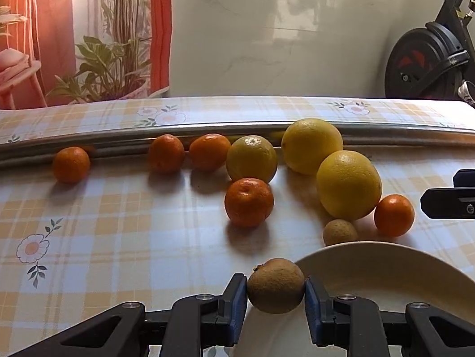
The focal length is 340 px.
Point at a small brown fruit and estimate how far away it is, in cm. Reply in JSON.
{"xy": [276, 284], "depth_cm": 14.0}
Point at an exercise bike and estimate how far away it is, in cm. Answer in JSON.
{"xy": [433, 62], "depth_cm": 113.1}
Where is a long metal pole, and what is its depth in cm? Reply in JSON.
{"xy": [129, 141], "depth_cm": 30.9}
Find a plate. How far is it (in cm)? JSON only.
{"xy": [393, 275], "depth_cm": 23.3}
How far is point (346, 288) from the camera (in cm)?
22.7
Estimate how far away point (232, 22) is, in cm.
123.7
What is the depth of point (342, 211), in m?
0.272
